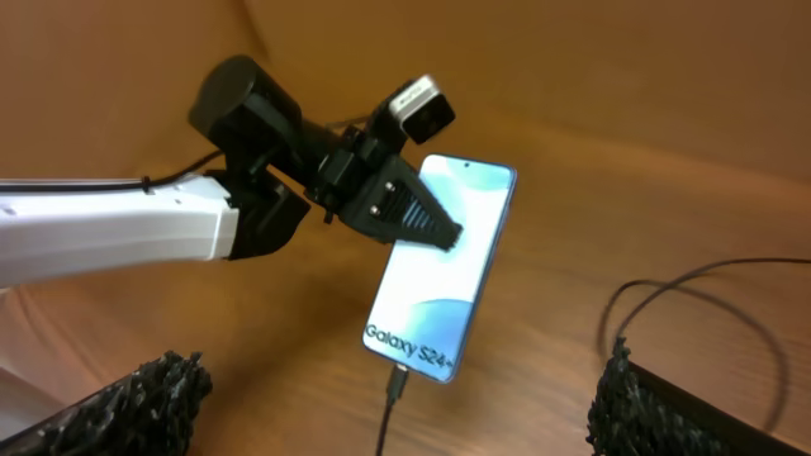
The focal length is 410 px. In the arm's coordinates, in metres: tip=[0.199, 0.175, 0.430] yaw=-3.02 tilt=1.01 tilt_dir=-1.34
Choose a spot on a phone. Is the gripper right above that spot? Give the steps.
Phone: at (432, 284)
Going straight down, the gripper lands: below the image
Error right in the image ≈ -0.008 m
Error up in the image ≈ 0.099 m
Image right, in the arm's axes = (cos(yaw), sin(yaw)) = (cos(-3.02), sin(-3.02)) = (-0.993, -0.121)
Image up, in the arm's axes = (-sin(yaw), cos(yaw)) = (0.121, -0.993)
Move = error right × image right + error up × image up = -0.008 × (-0.993, -0.121) + 0.099 × (0.121, -0.993) = (0.020, -0.097) m
New position = tip + move = (0.199, 0.175) + (0.020, -0.097) = (0.219, 0.078) m
Distance to move = √(0.020² + (-0.097)²) = 0.099 m
Lined up (within 0.02 m)? 0.099 ≥ 0.02, so no
